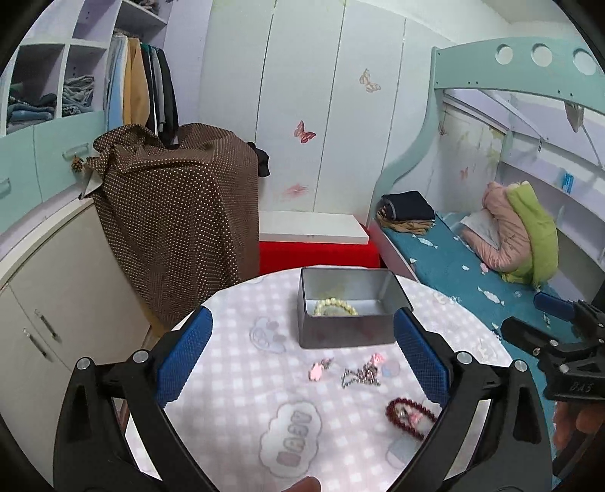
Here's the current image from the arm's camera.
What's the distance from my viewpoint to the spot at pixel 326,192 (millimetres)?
Around 1429 millimeters.

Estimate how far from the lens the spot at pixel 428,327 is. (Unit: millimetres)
Around 327 millimeters.

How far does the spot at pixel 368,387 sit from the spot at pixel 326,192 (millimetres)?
Around 1290 millimeters.

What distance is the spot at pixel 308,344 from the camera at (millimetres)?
Around 283 millimeters.

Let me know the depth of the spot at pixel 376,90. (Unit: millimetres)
Around 1109 millimeters.

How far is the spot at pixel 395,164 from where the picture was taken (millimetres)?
Around 1343 millimeters.

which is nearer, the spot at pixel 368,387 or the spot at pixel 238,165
The spot at pixel 368,387.

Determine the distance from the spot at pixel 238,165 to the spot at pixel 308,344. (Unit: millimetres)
Around 664 millimeters.

